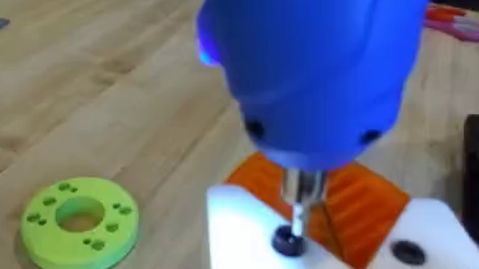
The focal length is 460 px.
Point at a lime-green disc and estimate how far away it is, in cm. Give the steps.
Pixel: (80, 215)
Edges: (20, 227), (137, 227)
Size in pixels = 137 - 20 = 117 px
True size ≈ 8.6 cm
Distance from the camera = focal length · true size / size in pixels = 460 · 8.6 / 117 = 33.8 cm
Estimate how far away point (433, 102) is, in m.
0.56
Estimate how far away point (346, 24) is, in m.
0.08
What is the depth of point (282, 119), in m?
0.09
